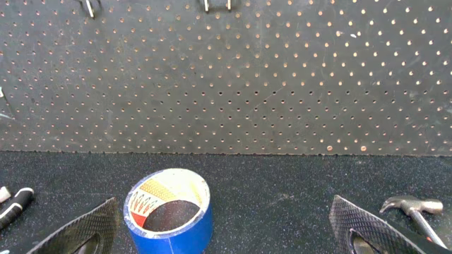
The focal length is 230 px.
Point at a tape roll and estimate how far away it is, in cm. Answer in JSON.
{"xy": [167, 204], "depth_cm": 29.4}
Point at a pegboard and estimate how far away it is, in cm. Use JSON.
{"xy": [311, 77], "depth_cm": 31.6}
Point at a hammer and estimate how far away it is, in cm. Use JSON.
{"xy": [412, 204], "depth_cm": 26.7}
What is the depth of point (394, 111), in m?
0.328
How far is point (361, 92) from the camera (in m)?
0.320
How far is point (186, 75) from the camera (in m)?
0.329
